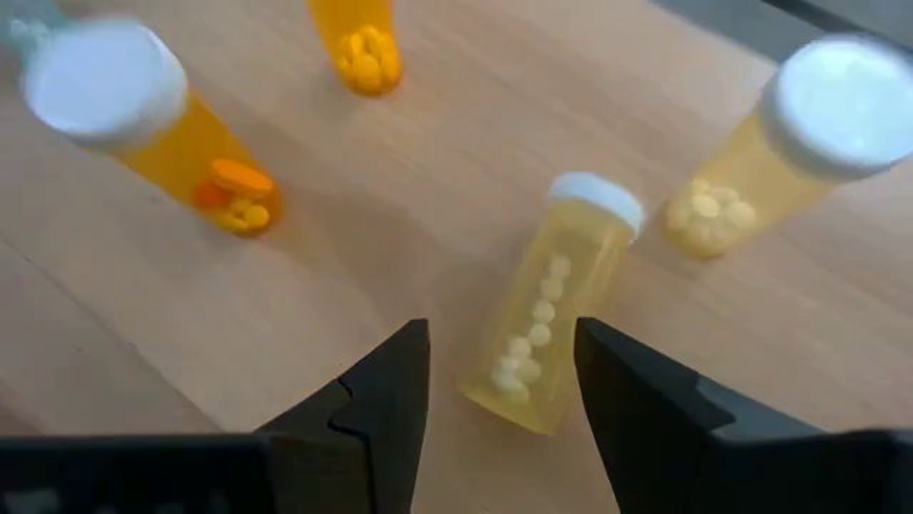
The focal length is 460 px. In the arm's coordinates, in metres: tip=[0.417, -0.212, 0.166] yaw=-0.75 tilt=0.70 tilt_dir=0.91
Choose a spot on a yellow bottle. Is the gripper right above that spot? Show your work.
Yellow bottle: at (549, 307)
Where the gripper would land: (508, 344)
Error right in the picture ≈ 0.012 m
Error up in the picture ≈ 0.009 m
Picture right, in the arm's axes = (cos(yaw), sin(yaw)) = (cos(-0.75), sin(-0.75)) = (0.732, -0.682)
Picture up, in the arm's axes = (-sin(yaw), cos(yaw)) = (0.682, 0.732)
Move = error right * picture right + error up * picture up = 0.012 * (0.732, -0.682) + 0.009 * (0.682, 0.732) = (0.015, -0.002) m
Goal = tip + move = (0.417, -0.212) + (0.015, -0.002) = (0.432, -0.214) m
Distance to move = sqrt(0.015^2 + (-0.002)^2) = 0.015 m
Lined up (within 0.02 m)? 0.015 < 0.02, so yes
